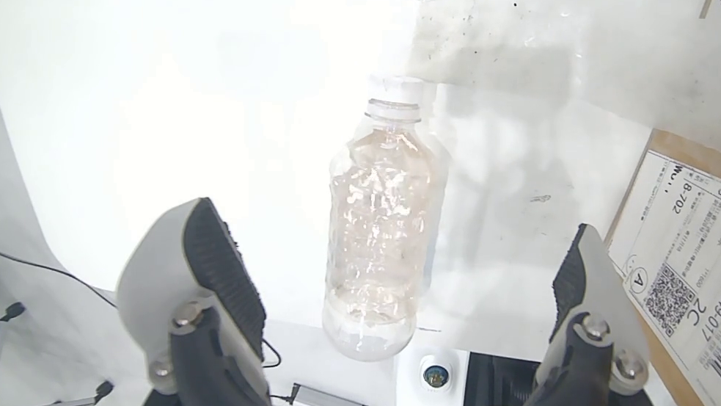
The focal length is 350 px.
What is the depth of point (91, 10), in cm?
22.0
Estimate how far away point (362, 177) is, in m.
0.189
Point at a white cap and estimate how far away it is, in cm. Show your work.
Pixel: (392, 89)
Edge pixels: (368, 86), (422, 92)
Size in pixels = √((422 - 368)² + (92 - 86)²) = 54 px
Real size ≈ 2.9 cm
Distance from the camera = focal length × real size / size in pixels = 350 × 2.9 / 54 = 18.8 cm
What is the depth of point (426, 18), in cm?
20.0
